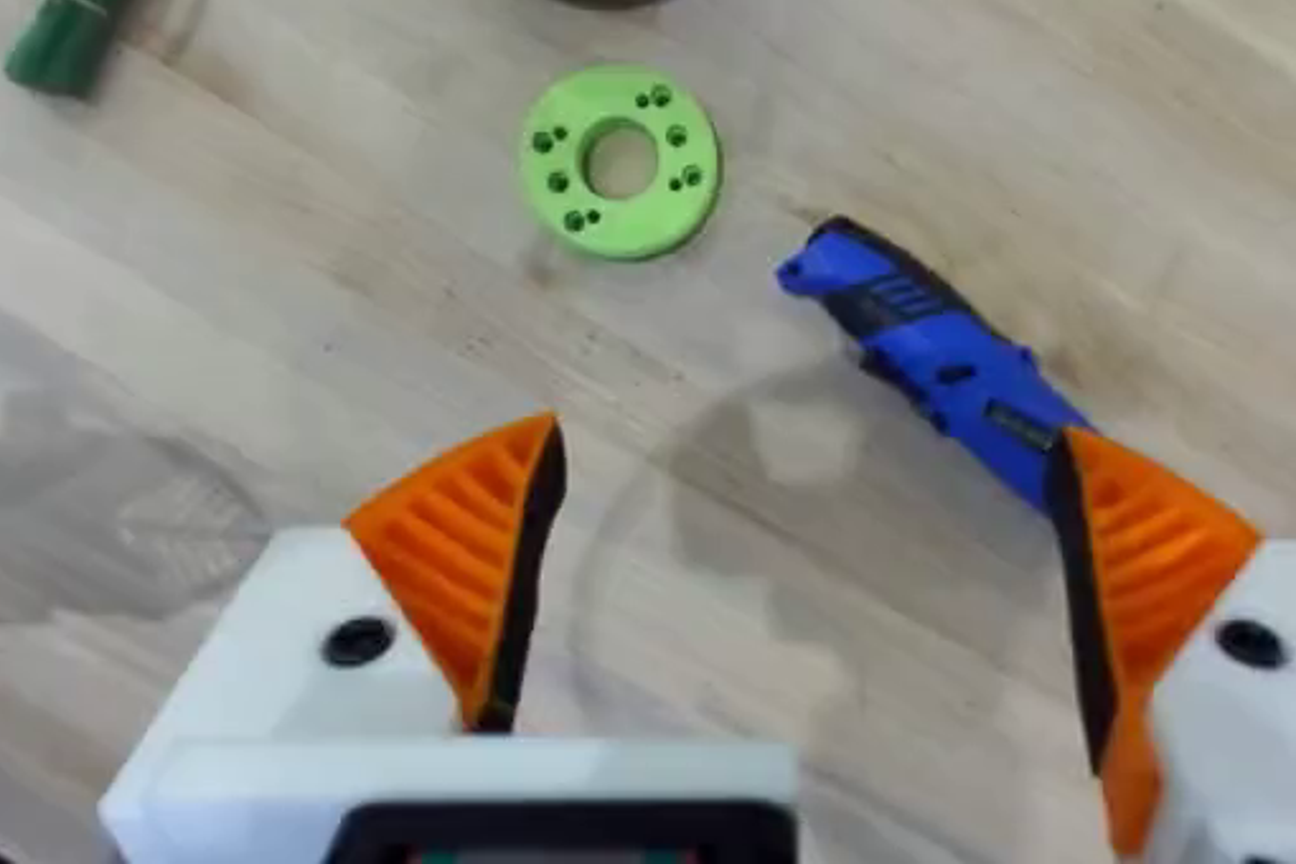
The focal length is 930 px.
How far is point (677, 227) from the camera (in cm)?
42.0
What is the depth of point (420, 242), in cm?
43.8
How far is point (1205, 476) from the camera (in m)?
0.449
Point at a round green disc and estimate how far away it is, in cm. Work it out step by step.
Position in the image: (618, 97)
Endpoints: (519, 161), (720, 161)
Apparent size = 720 − 519 = 201 px
Actual size ≈ 9.0 cm
Distance from the camera = focal length × actual size / apparent size = 930 × 9.0 / 201 = 41.6 cm
